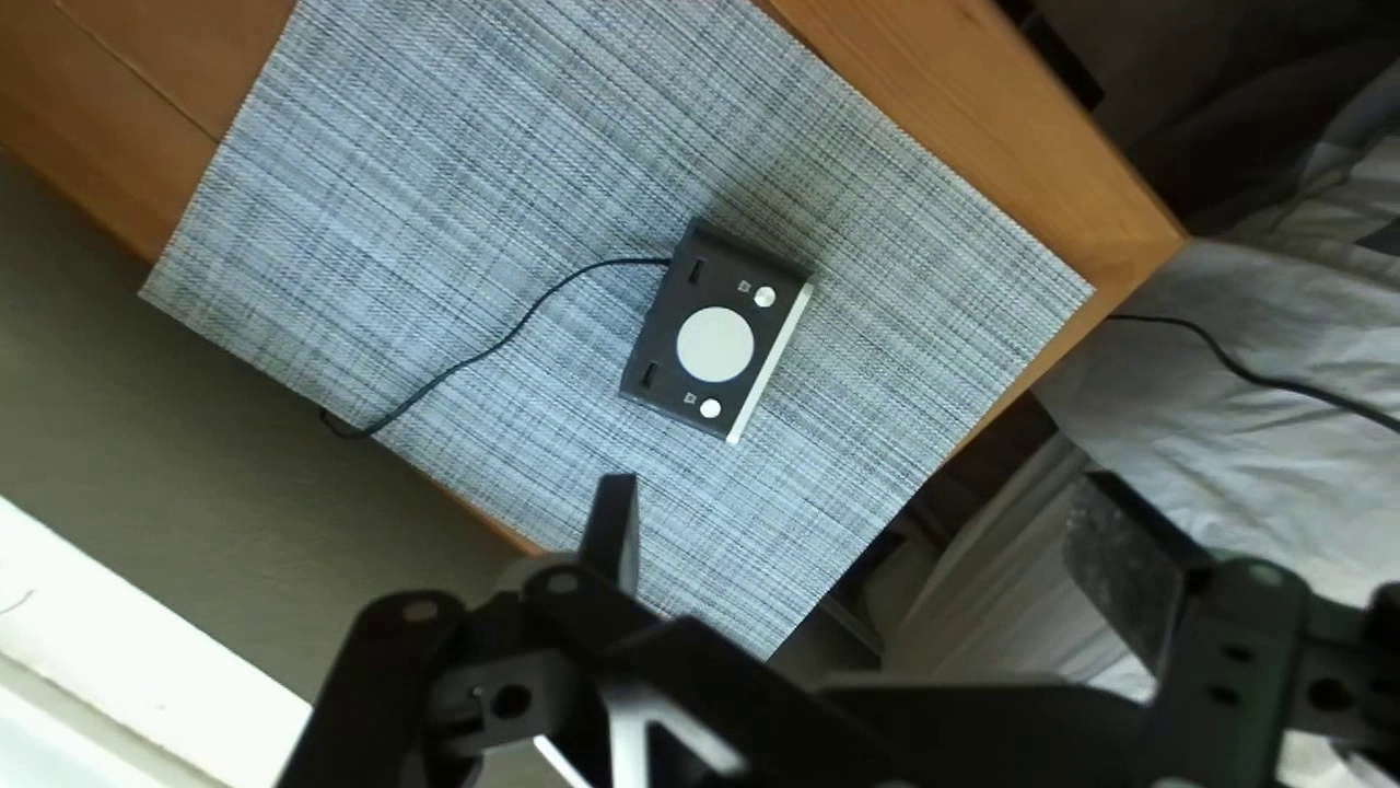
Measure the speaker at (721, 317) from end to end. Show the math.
Real span ~ 9.9 cm
Endpoints: (676, 418), (754, 246)
Apparent span = sqrt((754 - 676)**2 + (418 - 246)**2) = 189 px
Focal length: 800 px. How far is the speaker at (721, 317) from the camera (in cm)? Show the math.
Depth = focal length * real span / apparent span = 800 * 9.9 / 189 = 41.9 cm
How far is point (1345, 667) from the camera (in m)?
0.111
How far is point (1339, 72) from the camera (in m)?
0.834
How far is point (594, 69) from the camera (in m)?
0.431
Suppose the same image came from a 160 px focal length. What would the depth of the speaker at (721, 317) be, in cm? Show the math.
Depth = focal length * real span / apparent span = 160 * 9.9 / 189 = 8.4 cm
